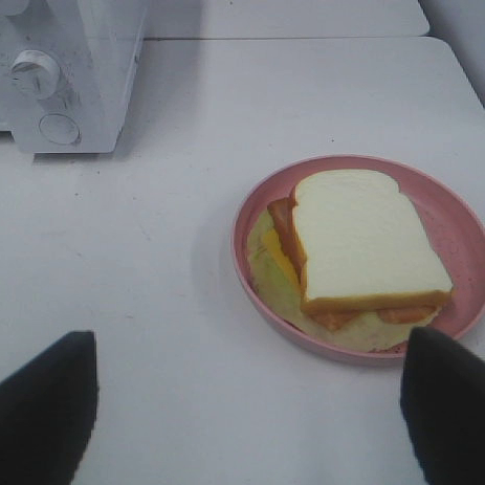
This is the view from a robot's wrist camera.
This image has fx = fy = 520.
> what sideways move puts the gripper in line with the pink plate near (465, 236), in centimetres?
19.0 cm to the right.
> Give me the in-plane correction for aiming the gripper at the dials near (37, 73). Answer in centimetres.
16.7 cm to the left, 3.9 cm up.
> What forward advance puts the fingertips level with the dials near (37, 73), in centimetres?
35.1 cm.
